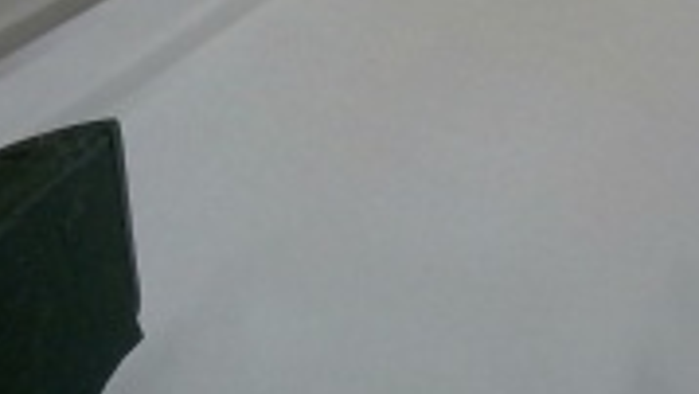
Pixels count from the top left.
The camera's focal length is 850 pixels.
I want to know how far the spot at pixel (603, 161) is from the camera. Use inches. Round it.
9 inches
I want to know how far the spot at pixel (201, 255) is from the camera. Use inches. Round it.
8 inches
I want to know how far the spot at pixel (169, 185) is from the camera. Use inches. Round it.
8 inches
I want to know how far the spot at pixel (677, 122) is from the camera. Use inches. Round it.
9 inches
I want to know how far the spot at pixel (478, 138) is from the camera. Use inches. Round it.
9 inches
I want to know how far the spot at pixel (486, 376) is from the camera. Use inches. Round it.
7 inches
